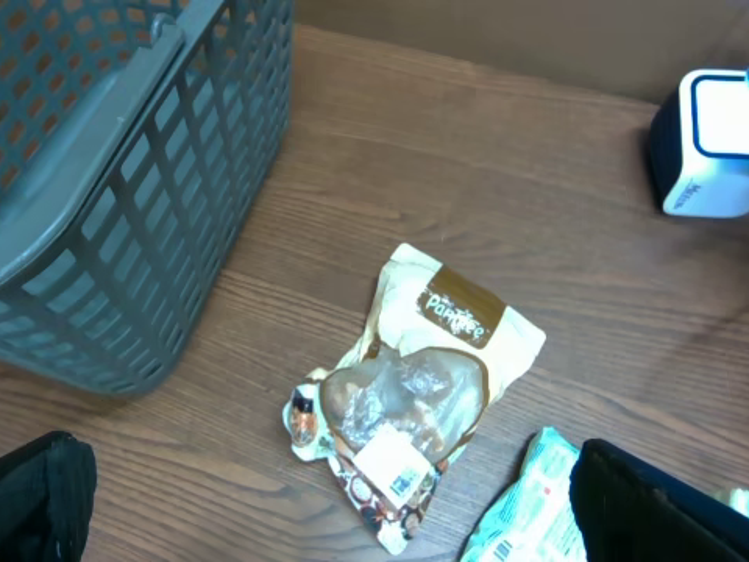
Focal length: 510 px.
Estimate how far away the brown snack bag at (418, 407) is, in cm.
41.5
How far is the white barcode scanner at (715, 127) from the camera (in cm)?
49.6
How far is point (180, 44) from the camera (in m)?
0.26
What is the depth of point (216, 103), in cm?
32.5
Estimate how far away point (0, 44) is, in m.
0.46
